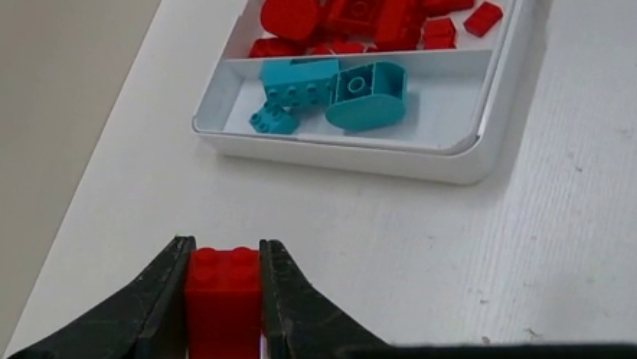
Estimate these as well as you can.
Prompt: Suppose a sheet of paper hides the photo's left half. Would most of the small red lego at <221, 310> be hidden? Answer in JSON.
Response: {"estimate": "yes"}

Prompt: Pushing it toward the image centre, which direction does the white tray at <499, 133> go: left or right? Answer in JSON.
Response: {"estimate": "left"}

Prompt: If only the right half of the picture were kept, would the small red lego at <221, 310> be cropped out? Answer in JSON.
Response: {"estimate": "yes"}

